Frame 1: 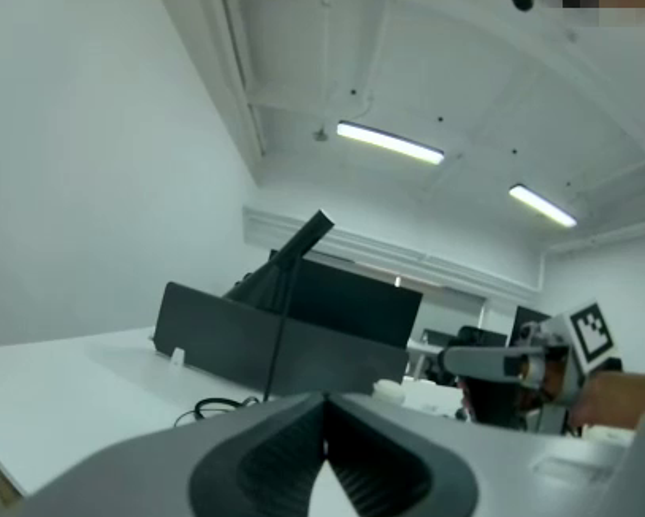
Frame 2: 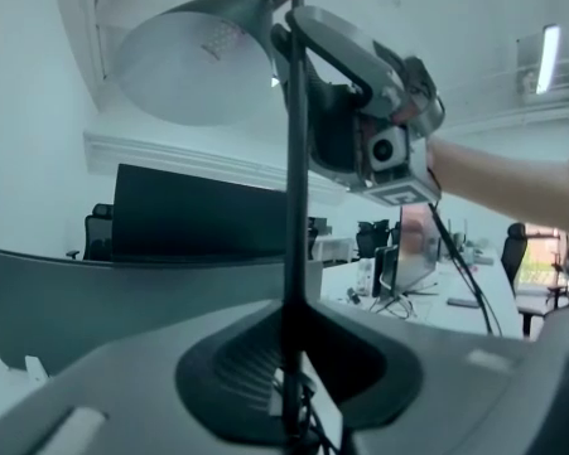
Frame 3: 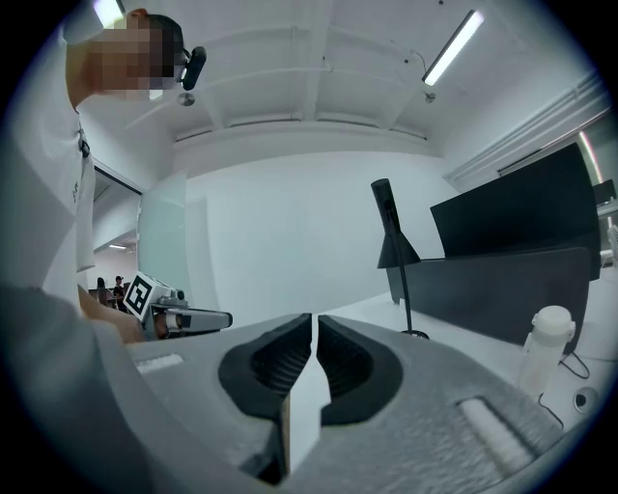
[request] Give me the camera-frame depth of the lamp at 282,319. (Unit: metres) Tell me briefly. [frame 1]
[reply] It's roughly 0.47 m from the lens.
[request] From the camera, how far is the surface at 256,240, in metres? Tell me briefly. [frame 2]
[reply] Approximately 0.65 m.
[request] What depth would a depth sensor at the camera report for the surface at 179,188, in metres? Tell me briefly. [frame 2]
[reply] Close to 0.47 m.
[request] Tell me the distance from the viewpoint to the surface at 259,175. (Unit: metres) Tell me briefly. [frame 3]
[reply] About 1.71 m from the camera.
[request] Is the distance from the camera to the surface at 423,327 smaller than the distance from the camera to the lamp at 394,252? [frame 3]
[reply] Nope
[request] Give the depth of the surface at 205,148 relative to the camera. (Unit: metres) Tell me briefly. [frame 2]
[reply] Close to 2.89 m.
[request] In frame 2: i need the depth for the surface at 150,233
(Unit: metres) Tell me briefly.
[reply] Estimated at 0.44 m.
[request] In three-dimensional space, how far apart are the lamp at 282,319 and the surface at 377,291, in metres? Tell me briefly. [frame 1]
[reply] Around 0.52 m, point to point.
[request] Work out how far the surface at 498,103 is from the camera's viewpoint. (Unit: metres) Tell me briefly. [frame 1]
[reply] The camera is 2.04 m from the surface at 498,103.
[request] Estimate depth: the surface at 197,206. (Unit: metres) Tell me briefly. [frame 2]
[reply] About 0.51 m from the camera.
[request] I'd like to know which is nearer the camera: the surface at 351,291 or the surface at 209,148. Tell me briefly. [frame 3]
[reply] The nearer one is the surface at 351,291.
